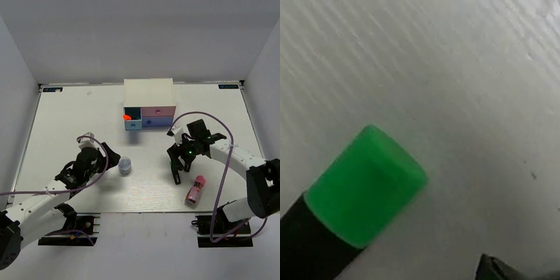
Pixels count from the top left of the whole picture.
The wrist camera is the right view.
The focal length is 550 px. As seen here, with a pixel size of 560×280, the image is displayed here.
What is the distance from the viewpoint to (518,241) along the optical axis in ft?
0.596

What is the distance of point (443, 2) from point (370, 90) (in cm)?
3.4

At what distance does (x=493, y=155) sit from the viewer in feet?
0.583

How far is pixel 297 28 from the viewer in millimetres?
177

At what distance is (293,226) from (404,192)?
0.039 m

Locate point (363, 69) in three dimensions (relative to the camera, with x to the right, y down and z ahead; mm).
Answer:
(-18, -22, 177)

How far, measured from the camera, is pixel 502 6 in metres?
0.170

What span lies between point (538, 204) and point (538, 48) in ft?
0.159

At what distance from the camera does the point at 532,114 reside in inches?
6.85

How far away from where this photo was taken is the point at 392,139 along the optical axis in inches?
7.09

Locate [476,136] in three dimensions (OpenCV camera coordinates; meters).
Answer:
(0.017, -0.001, 0.177)

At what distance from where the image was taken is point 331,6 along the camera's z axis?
17.5 centimetres

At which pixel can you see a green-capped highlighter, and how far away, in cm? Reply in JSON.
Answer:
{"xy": [315, 242], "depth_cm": 17.5}

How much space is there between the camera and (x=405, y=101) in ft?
0.582
